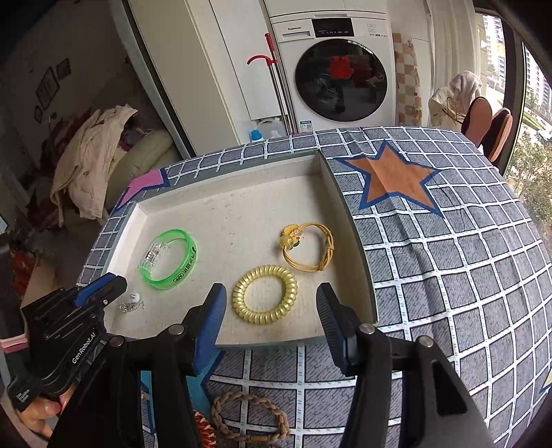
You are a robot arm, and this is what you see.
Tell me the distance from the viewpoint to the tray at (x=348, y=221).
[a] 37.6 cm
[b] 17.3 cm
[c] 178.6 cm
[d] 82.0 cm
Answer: [b]
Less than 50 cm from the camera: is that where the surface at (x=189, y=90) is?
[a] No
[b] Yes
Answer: [a]
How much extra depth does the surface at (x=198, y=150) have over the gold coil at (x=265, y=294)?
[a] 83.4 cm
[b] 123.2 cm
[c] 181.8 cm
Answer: [a]
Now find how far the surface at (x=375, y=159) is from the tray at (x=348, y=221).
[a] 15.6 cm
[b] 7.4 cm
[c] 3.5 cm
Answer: [a]
